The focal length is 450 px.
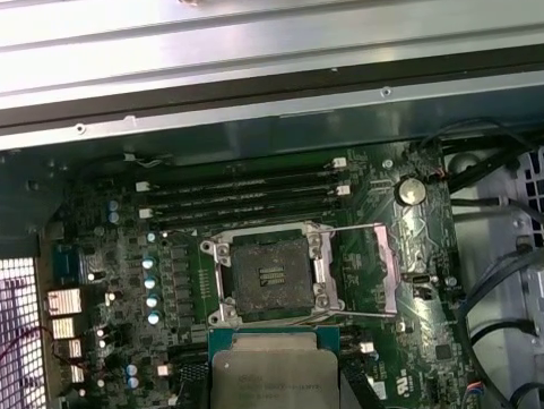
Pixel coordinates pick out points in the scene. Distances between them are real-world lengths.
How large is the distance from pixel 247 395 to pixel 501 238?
28.7 centimetres

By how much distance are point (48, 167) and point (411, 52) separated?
0.289 m

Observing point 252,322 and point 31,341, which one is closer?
point 31,341

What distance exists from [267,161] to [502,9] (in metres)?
0.232

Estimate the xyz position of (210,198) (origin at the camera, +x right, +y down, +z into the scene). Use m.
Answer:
(-0.047, -0.004, 0.343)

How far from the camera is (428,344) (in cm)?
34.2

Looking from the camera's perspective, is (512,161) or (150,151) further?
(512,161)

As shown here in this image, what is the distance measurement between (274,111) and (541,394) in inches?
12.66

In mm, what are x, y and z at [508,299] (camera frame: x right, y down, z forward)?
(184, 74, 358)

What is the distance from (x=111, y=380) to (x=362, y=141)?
0.851 feet

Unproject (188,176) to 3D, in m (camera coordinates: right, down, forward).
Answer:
(-0.065, -0.022, 0.343)

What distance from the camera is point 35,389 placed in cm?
28.3

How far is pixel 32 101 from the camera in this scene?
359 mm

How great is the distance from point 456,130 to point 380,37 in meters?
0.099

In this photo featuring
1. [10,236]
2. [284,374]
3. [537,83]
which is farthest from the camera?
[10,236]

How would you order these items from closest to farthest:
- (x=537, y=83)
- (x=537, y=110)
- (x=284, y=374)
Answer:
(x=284, y=374), (x=537, y=83), (x=537, y=110)

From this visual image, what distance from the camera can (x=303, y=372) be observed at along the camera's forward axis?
154 mm

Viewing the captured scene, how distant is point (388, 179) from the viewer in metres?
0.350

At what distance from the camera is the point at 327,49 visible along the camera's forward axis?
14.67 inches

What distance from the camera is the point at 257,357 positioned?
154 millimetres

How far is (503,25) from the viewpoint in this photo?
0.374 metres

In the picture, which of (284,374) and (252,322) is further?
(252,322)

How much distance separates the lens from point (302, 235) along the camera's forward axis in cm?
34.2
